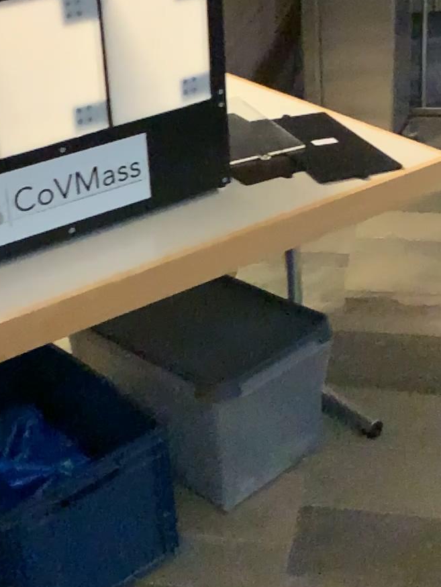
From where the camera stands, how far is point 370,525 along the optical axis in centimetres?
233

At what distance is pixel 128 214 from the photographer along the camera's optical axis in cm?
199

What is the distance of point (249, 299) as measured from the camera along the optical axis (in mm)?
2559

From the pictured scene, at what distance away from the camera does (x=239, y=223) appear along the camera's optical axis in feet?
6.44

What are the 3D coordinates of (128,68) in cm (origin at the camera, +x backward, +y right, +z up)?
(-187, -16, 40)

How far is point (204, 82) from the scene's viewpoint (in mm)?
1975

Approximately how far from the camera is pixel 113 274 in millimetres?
1833

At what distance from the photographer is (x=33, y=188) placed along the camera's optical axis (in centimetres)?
184

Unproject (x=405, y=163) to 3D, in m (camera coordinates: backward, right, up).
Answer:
(-2.14, 0.37, 0.26)

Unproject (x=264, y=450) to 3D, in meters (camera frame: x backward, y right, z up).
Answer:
(-2.45, 0.10, -0.35)

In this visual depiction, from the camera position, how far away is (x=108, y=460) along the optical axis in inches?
83.4

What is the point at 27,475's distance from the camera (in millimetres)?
2077
